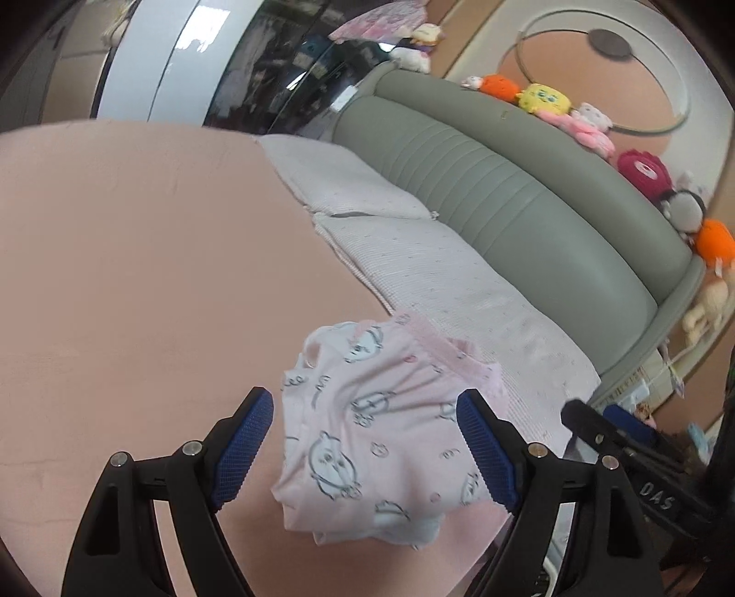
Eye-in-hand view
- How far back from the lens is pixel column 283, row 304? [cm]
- 37.5 centimetres.
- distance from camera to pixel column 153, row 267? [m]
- 0.295 metres.
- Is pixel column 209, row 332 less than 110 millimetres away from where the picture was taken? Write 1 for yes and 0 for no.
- 0
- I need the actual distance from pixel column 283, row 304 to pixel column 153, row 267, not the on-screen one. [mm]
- 192 millimetres.
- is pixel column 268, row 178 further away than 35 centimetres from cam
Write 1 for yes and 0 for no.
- 1
